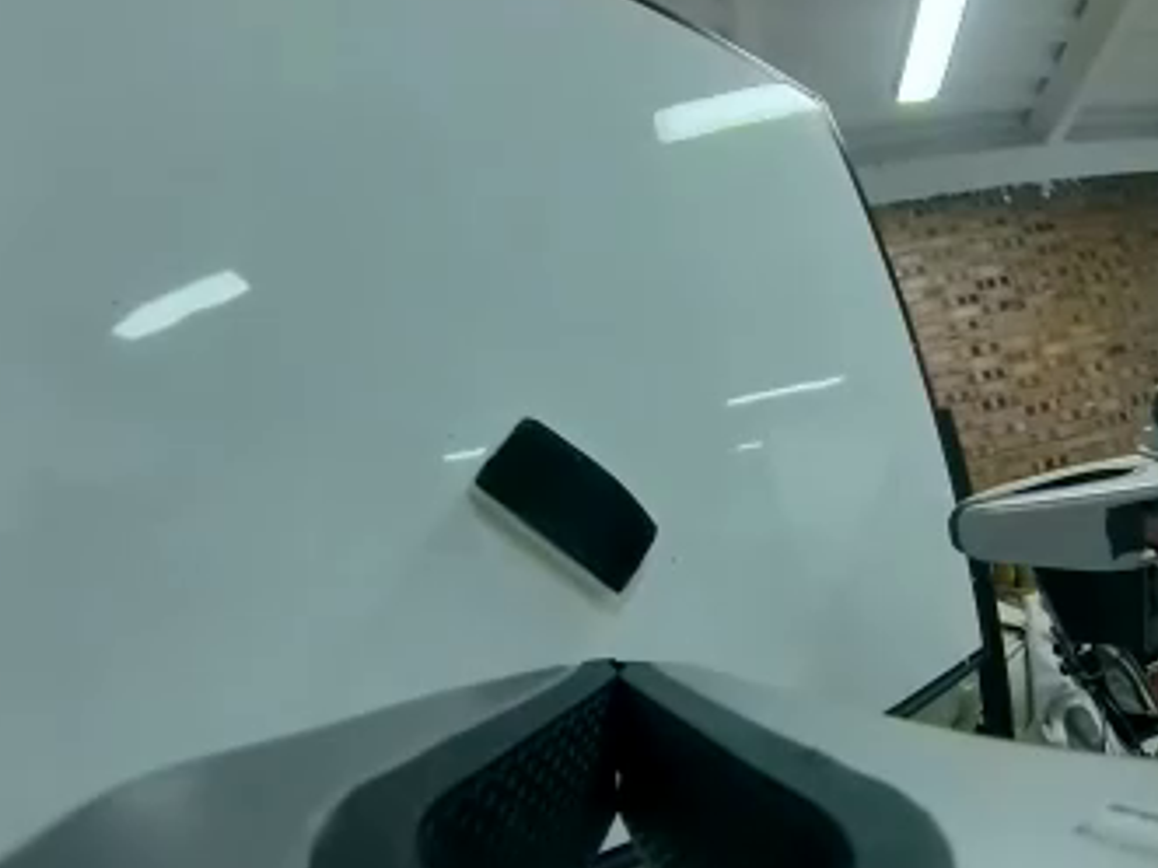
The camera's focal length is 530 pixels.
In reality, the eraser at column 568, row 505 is 6.7 centimeters wide.
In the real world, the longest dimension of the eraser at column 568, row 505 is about 12.5 centimeters.
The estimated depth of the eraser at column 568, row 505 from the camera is 32.8 centimeters.
